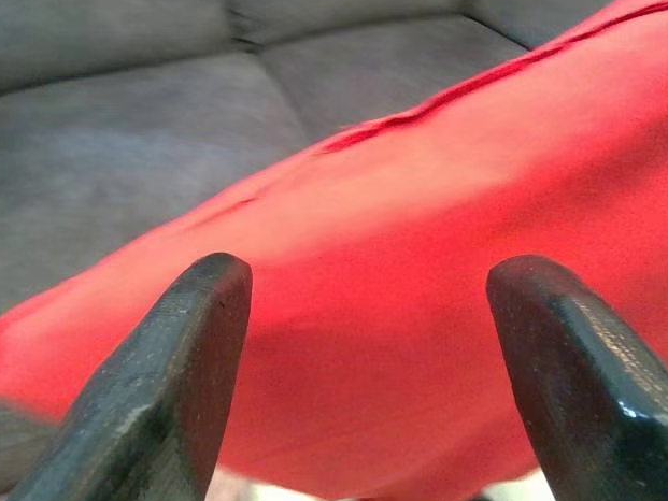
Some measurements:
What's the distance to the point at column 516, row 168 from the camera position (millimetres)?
132 mm
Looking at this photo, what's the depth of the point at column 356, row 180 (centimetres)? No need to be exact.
14 cm
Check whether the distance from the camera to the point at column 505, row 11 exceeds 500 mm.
yes
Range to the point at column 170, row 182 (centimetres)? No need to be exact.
52 cm
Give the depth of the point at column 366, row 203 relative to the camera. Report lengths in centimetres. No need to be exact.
14 cm
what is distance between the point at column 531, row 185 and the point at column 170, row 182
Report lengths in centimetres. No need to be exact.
46 cm
